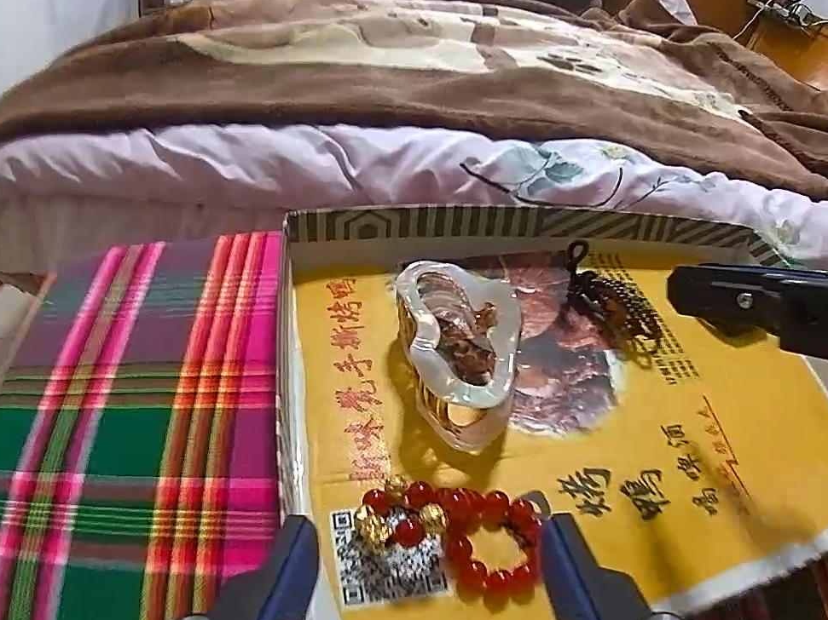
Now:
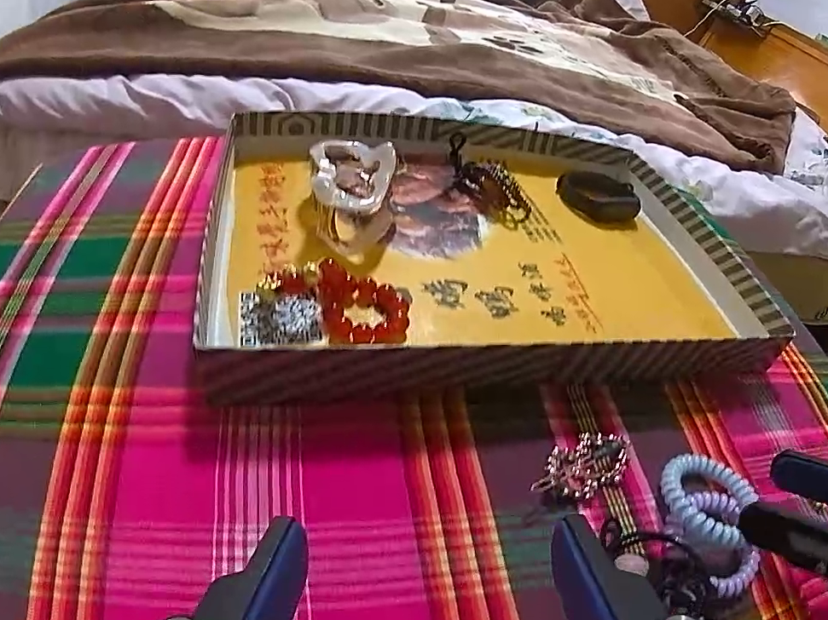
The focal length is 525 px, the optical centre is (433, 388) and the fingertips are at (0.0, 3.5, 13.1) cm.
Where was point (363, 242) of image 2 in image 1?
[484, 433]
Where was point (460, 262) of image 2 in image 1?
[598, 436]
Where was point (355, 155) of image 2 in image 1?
[456, 287]
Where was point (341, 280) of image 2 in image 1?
[465, 508]
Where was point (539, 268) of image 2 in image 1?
[683, 428]
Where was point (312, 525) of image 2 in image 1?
out of view
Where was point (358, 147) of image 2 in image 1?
[459, 275]
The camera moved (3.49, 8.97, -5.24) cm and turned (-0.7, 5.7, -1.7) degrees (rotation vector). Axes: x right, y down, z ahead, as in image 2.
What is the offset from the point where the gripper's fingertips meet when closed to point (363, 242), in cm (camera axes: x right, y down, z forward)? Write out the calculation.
Match in image 1: (484, 433)
Lens distortion: small
Without the rotation = (484, 433) rotated by (0.7, -5.7, 1.7) degrees = (430, 427)
Disparity in y = 427 - 242 = 185 px
Pixels from centre = 427 - 388 = 39 px
Depth = (focal length * move down - pixels from centre * move ahead) / disparity = (525 * 8.97 - 39 * (-5.24)) / 185 = (4709.25 - (-204.36)) / 185 = 4913.61 / 185 = 26.6 cm
Right of the camera ~ -3.6 cm
Down from the camera ~ -7.7 cm
Offset = (right, down, depth) - fingertips = (-3.6, -7.7, 26.6) - (0.0, 3.5, 13.1) = (-3.6, -11.2, 13.5) cm
Would the fingertips close on that exact spot? no
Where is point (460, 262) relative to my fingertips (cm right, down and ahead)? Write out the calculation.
Match in image 1: (598, 436)
Lens distortion: small
Without the rotation = (598, 436) rotated by (0.7, -5.7, 1.7) degrees = (541, 432)
Disparity in y = 432 - 262 = 170 px
Pixels from centre = 432 - 388 = 44 px
Depth = (focal length * move down - pixels from centre * move ahead) / disparity = (525 * 8.97 - 44 * (-5.24)) / 170 = (4709.25 - (-230.56)) / 170 = 4939.81 / 170 = 29.1 cm
Right of the camera ~ 1.6 cm
Down from the camera ~ -7.1 cm
Offset = (right, down, depth) - fingertips = (1.6, -7.1, 29.1) - (0.0, 3.5, 13.1) = (1.6, -10.6, 16.0) cm
Would the fingertips close on that exact spot? no
